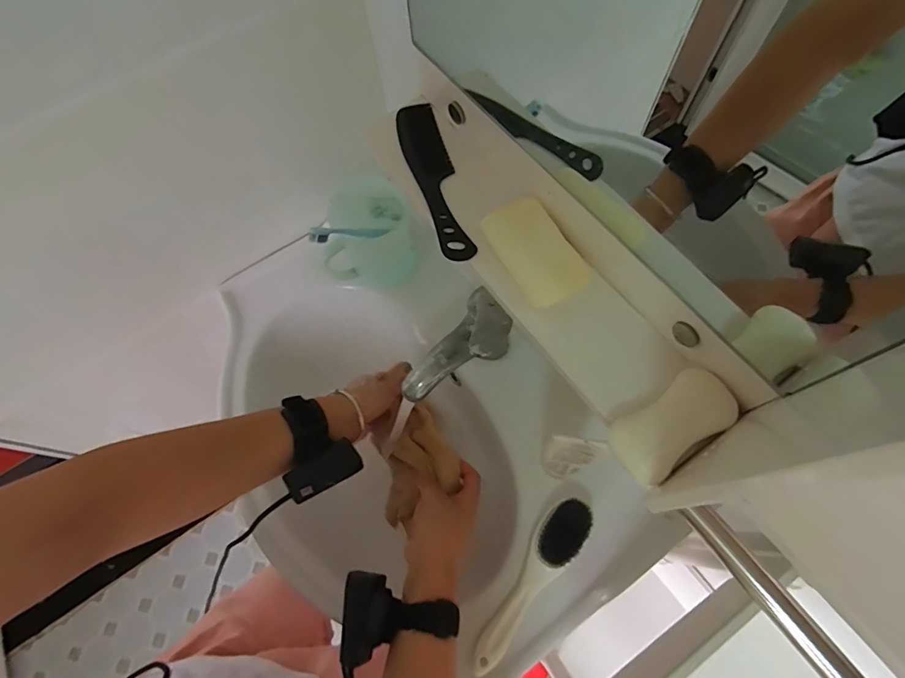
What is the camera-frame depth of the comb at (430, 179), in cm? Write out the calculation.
Edge pixels: (408, 106), (466, 261)
Real span across the line of sight ≈ 15.0 cm
Apparent span = √((466 - 408)² + (261 - 106)²) = 165 px
Focal length ≈ 470 px
Distance = focal length · real span / apparent span = 470 · 15.0 / 165 = 42.7 cm
